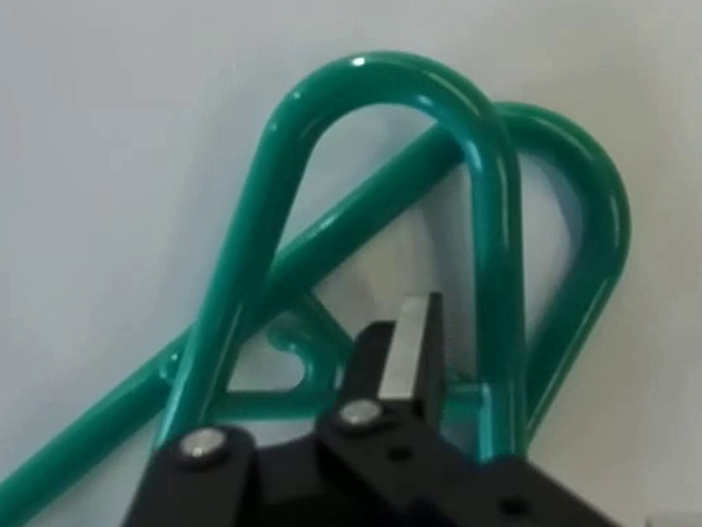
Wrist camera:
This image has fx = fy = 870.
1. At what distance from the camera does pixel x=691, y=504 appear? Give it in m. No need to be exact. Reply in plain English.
Pixel x=691, y=504 appears at a camera distance of 0.17 m.
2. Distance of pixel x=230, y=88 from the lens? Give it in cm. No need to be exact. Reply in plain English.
Relative to the camera, pixel x=230, y=88 sits at a depth of 17 cm.
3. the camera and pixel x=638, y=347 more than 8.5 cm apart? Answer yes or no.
yes
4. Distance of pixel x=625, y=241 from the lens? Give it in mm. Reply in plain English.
Measured from the camera, pixel x=625, y=241 is 157 mm away.
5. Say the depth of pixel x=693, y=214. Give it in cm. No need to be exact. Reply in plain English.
Pixel x=693, y=214 sits 16 cm from the camera.
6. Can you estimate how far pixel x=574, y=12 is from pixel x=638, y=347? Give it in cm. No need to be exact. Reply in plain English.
The distance separating pixel x=638, y=347 and pixel x=574, y=12 is roughly 7 cm.
